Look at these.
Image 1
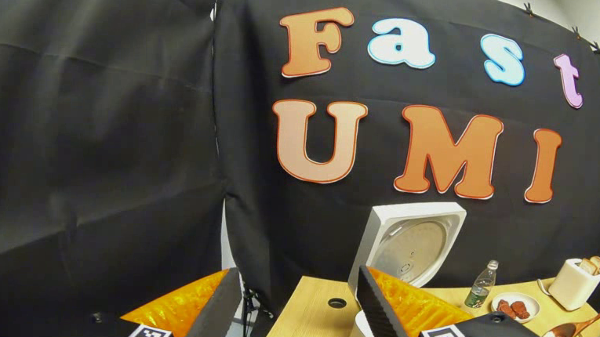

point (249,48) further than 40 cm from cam yep
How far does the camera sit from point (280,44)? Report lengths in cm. 83.9 cm
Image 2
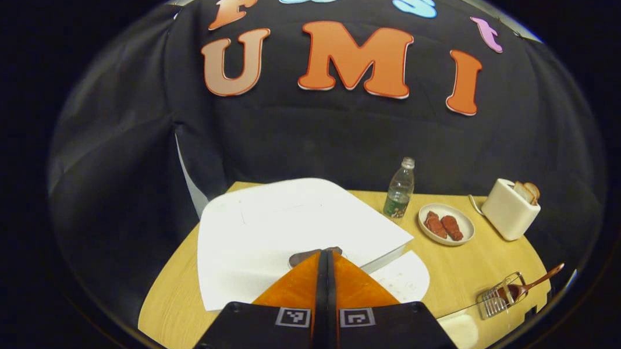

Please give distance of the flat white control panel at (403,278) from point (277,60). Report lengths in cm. 69.1 cm
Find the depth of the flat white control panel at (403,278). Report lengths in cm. 13.4 cm
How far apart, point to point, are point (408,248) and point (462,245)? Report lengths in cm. 17.6 cm
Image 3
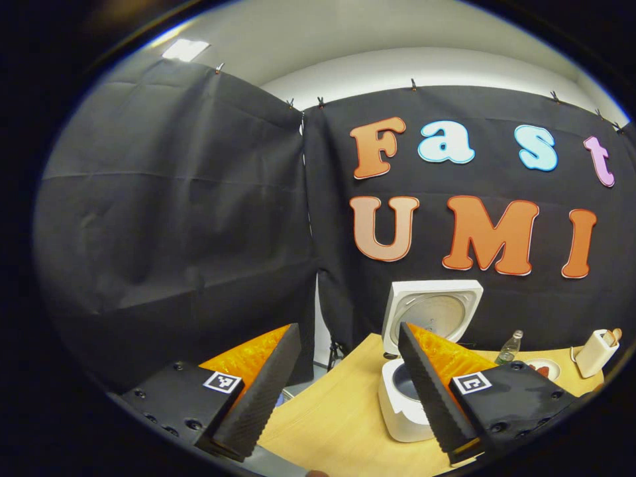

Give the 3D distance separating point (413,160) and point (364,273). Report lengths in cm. 62.9 cm
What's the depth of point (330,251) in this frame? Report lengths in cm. 109.0 cm
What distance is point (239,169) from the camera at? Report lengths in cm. 79.0 cm
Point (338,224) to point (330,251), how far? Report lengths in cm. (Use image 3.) 16.1 cm
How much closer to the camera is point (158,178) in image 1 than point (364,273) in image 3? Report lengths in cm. 35.3 cm
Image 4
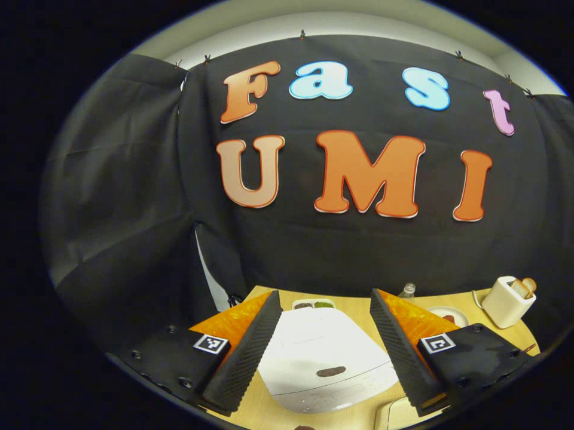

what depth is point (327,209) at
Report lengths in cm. 64.9 cm
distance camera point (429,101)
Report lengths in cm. 41.0 cm
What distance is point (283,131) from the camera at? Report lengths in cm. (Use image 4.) 62.8 cm
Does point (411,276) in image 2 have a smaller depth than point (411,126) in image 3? yep
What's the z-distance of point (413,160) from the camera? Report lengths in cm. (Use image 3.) 75.0 cm
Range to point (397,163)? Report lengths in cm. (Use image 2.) 62.7 cm
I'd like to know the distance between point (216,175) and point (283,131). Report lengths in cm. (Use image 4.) 41.5 cm
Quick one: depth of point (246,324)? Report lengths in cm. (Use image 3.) 75.2 cm
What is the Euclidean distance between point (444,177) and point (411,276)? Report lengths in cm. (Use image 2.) 66.4 cm
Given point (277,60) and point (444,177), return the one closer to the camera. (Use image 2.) point (277,60)
